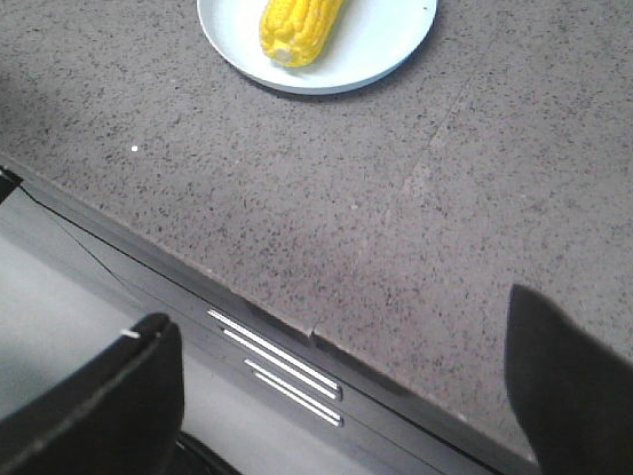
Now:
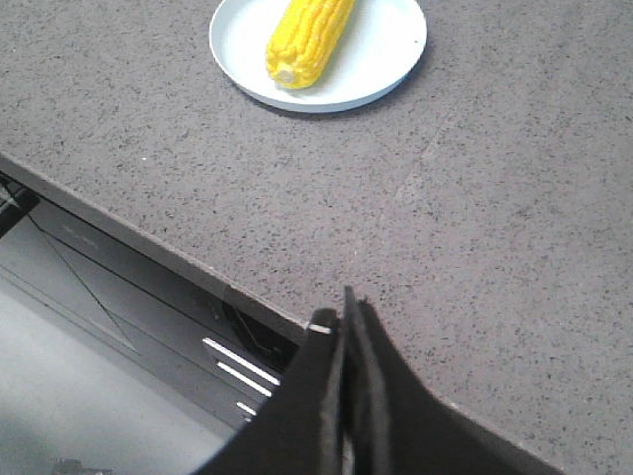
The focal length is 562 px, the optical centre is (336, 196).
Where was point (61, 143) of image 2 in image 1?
[45, 131]
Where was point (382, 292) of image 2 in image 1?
[388, 296]
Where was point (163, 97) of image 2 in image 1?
[151, 77]
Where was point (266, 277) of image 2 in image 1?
[266, 281]
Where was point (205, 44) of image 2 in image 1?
[194, 12]
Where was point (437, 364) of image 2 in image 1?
[445, 374]
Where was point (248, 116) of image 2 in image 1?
[244, 98]
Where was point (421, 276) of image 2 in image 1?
[429, 278]
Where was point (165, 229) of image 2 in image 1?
[160, 228]
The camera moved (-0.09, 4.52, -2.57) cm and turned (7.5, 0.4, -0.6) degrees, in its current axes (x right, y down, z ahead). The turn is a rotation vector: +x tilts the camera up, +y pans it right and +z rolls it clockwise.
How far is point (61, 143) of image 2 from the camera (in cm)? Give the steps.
Match in image 1: (45, 131)
Lens distortion: small
Without the rotation = (45, 131) rotated by (-7.5, -0.4, 0.6) degrees = (42, 202)
Parallax in y = 202 - 143 = 59 px
Pixels from centre = 202 - 196 = 6 px
Depth = (focal length · move down - pixels from centre · move ahead) / parallax = (562 · 4.52 - 6 · (-2.57)) / 59 = (2540.24 - (-15.42)) / 59 = 2555.66 / 59 = 43.3 cm
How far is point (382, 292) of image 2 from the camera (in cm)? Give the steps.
Match in image 1: (388, 296)
Lens distortion: small
Without the rotation = (388, 296) rotated by (-7.5, -0.4, 0.6) degrees = (384, 375)
Parallax in y = 375 - 292 = 83 px
Pixels from centre = 375 - 196 = 179 px
Depth = (focal length · move down - pixels from centre · move ahead) / parallax = (562 · 4.52 - 179 · (-2.57)) / 83 = (2540.24 - (-460.03)) / 83 = 3000.27 / 83 = 36.1 cm
